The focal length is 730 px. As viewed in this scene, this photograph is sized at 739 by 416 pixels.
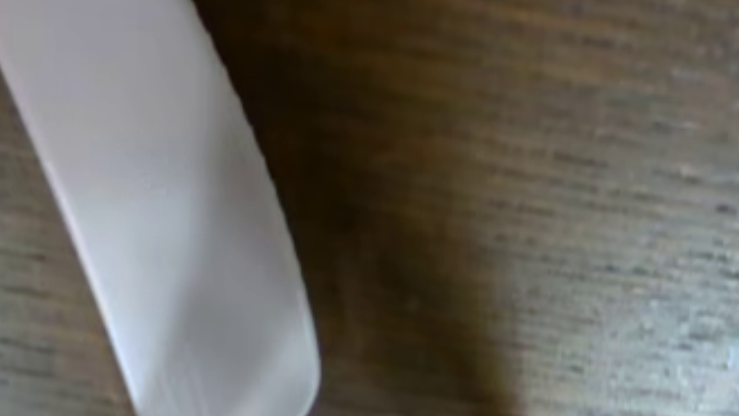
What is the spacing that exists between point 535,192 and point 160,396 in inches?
1.90

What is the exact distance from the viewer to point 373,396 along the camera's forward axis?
8.8cm

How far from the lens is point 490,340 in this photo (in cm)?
8.5

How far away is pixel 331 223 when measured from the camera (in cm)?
7.7

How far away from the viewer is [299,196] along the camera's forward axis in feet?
0.246

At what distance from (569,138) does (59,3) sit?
4.9 centimetres

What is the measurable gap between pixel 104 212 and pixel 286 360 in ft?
0.085

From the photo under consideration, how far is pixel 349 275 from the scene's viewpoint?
3.14 inches

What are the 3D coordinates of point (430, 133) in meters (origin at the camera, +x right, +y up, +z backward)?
(0.006, 0.007, -0.073)

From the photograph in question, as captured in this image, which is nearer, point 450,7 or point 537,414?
point 450,7

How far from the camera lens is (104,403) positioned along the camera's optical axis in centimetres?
8.7

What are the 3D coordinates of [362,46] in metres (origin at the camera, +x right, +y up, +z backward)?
(-0.001, 0.015, -0.068)

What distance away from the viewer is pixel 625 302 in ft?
0.272

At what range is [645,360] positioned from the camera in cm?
8.7

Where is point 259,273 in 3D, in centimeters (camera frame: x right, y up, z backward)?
(-1.2, -0.7, -7.6)

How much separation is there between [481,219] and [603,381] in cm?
2.8

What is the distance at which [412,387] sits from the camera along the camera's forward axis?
0.288 feet

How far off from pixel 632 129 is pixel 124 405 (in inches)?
2.60
